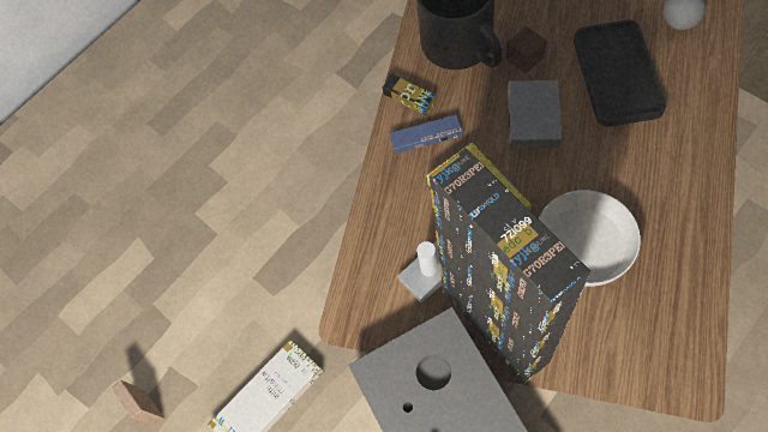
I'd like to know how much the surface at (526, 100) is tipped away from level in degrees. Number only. 0
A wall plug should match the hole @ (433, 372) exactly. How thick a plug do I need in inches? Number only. 1.2
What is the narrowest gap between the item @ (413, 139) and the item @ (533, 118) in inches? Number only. 2.0
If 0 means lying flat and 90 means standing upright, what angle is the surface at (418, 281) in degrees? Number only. 1
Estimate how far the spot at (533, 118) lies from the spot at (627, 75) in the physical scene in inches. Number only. 4.8
